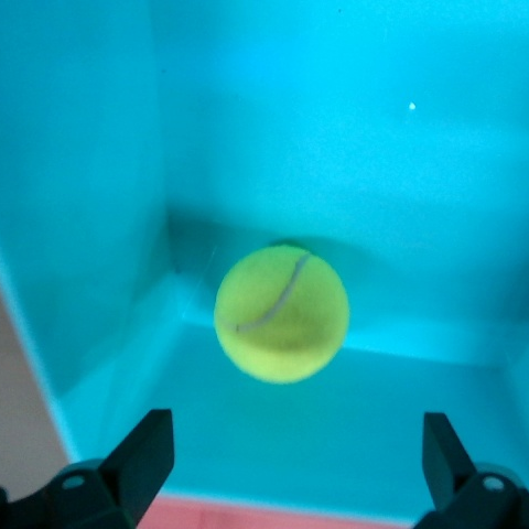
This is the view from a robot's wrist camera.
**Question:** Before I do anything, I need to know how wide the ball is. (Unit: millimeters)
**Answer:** 64

